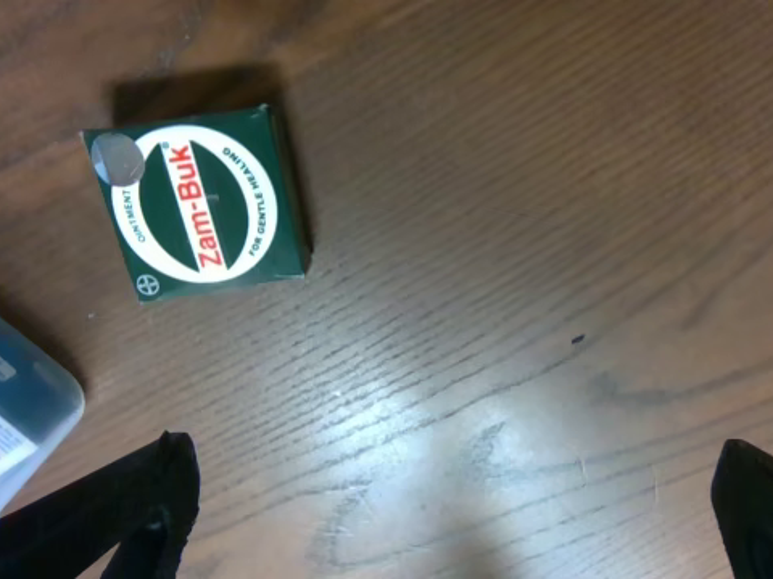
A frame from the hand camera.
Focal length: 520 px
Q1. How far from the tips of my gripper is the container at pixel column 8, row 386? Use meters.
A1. About 0.204 meters

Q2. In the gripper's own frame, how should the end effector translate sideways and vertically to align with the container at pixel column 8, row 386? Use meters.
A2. Left: 0.175 meters; down: 0.048 meters

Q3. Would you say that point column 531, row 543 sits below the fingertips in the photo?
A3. Yes

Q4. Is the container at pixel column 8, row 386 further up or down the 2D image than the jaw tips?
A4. Up

